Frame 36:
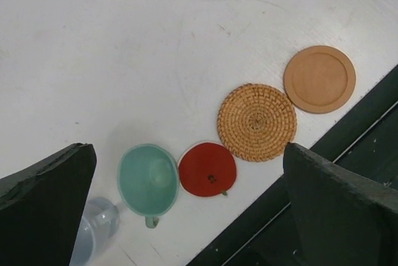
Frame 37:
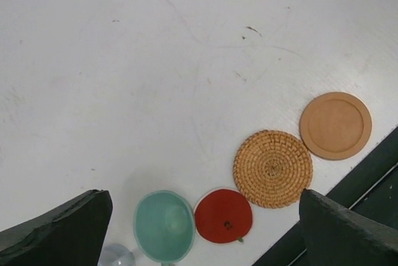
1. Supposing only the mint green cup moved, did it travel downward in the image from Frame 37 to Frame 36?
No
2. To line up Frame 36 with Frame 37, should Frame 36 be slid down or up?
Down
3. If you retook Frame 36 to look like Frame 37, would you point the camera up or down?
Up
